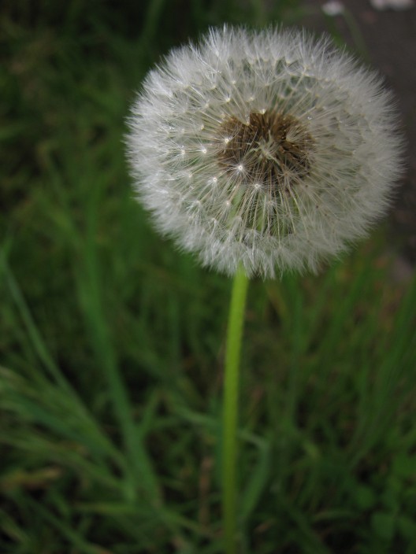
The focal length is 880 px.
the camera and the spot at pixel column 269, row 179 more than 250 millimeters apart? Answer: Nope
Give me the range from the camera to the brown seed head center at column 265, row 149. Answer: 144 millimeters
The green stem at column 232, row 409 is how far from the camera? Answer: 157 millimeters
Could you work out the distance between the green stem at column 232, row 409 and the brown seed head center at column 265, row 149? Answer: 47 millimeters
